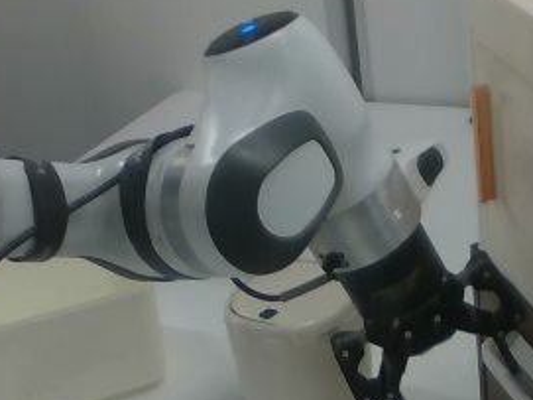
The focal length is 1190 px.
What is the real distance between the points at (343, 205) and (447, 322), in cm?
14.2
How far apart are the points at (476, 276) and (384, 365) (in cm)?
10.2
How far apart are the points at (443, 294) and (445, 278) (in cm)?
1.3
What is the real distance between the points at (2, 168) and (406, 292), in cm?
29.7
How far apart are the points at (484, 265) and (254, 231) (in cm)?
23.0
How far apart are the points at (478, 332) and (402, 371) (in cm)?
6.6
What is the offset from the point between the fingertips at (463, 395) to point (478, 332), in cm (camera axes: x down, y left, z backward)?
-5.0, -0.7, 4.7
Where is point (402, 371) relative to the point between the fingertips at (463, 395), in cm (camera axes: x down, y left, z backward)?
-1.9, 5.2, 4.2
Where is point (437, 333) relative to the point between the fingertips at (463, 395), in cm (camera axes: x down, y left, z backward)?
-4.8, 2.5, 4.7
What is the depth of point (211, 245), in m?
0.74
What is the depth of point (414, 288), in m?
0.87
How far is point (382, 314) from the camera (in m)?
0.88
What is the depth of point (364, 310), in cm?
88.8
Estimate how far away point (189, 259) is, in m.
0.77
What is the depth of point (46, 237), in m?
0.77
